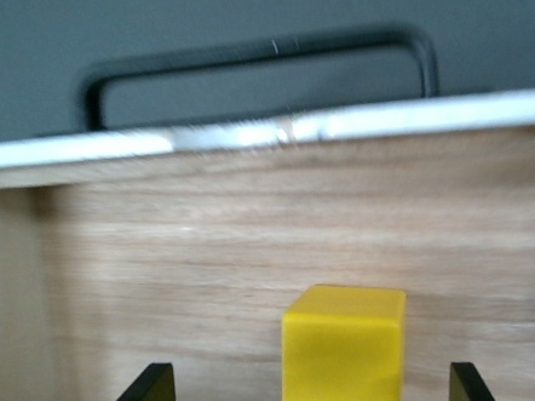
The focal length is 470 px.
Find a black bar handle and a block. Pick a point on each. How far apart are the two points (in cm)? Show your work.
Black bar handle: pixel (407, 36), depth ≈ 19.0 cm
Block: pixel (343, 332), depth ≈ 17.4 cm
Gap across the image ≈ 11.9 cm
Depth gap = 19.0 - 17.4 = 1.6 cm
Total distance = √(gap across the image² + depth gap²) = √(11.9² + 1.6²) = 12.0 cm
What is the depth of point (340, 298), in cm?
20.6
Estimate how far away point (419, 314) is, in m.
0.236
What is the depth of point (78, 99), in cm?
21.3
